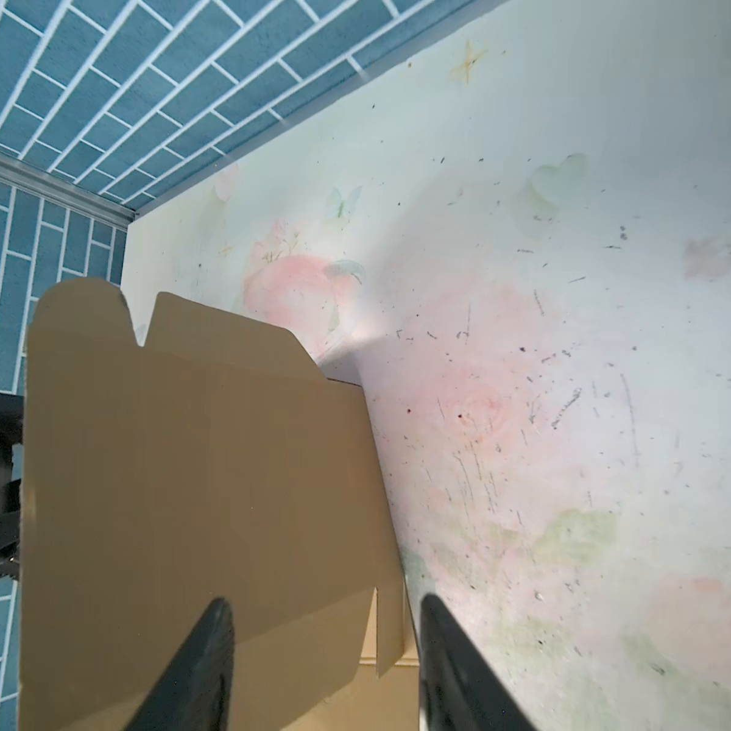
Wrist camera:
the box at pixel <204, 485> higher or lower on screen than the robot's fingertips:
higher
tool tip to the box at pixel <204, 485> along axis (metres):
0.107
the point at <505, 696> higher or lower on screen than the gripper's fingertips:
lower
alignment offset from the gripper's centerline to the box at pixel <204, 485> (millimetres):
left 56, down 53
